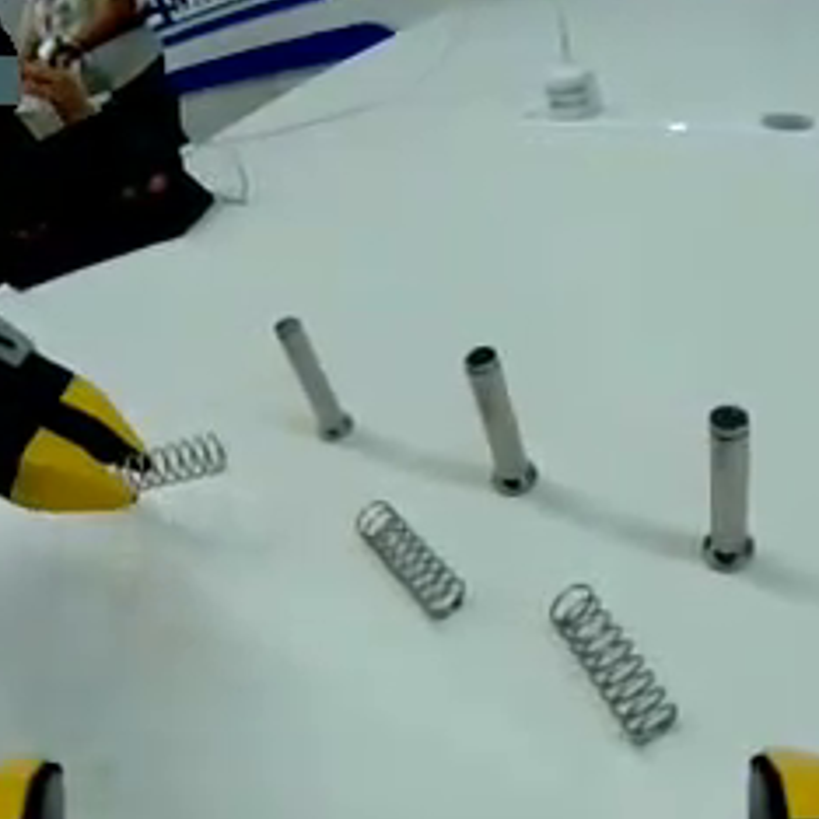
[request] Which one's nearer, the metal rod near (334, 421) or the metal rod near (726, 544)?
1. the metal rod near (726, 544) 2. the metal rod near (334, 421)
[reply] 1
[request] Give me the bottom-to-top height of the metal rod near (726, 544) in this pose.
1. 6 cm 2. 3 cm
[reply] 1
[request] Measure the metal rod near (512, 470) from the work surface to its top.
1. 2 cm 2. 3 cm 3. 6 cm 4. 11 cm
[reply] 3
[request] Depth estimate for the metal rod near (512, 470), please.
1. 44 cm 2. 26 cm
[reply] 2
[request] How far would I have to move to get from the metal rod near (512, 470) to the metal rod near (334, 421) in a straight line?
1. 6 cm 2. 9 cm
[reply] 2
